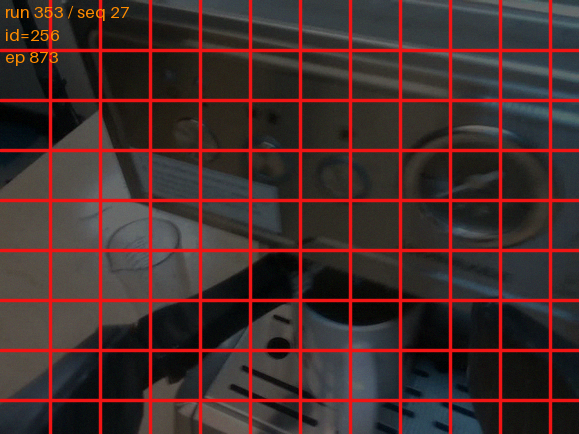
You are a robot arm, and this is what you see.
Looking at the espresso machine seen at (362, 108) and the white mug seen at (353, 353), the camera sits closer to the espresso machine.
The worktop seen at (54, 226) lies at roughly 57.5 cm from the camera.
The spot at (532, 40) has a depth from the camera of 15.0 cm.
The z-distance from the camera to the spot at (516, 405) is 9.2 cm.
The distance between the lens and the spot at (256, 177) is 20.9 cm.
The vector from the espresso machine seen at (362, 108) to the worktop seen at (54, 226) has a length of 49.0 cm.
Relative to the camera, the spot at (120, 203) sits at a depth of 59.5 cm.
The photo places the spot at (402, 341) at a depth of 31.3 cm.
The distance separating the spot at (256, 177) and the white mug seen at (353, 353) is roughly 13.1 cm.
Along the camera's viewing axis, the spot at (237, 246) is 54.3 cm out.
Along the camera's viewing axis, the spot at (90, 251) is 54.7 cm out.
